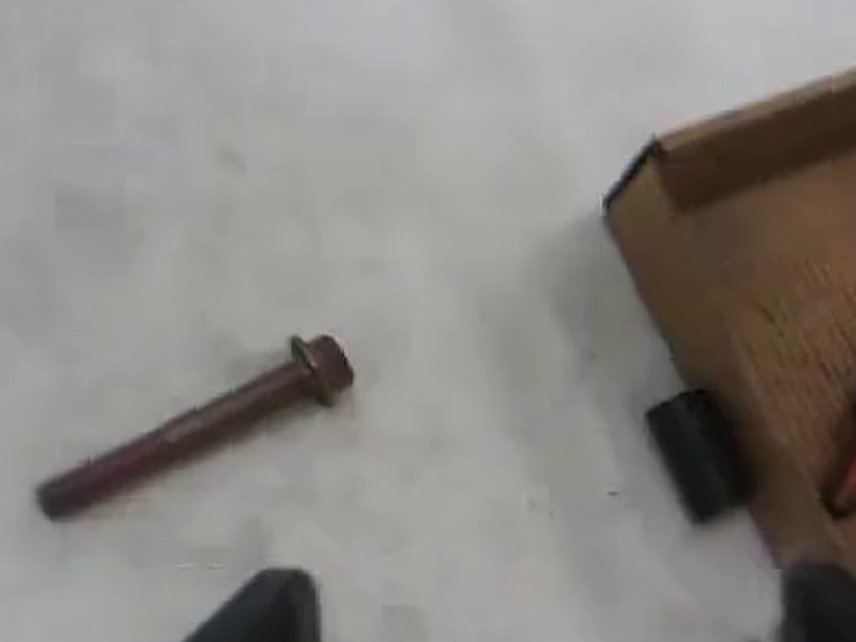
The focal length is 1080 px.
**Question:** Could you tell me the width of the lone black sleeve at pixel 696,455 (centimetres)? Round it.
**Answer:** Best guess: 2 centimetres.

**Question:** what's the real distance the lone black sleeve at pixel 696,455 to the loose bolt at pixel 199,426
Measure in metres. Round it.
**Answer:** Roughly 0.13 metres in a straight line.

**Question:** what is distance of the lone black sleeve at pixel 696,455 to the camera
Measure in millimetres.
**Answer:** The depth is 286 millimetres.

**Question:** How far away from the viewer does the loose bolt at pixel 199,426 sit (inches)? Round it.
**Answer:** The depth is 10 inches.

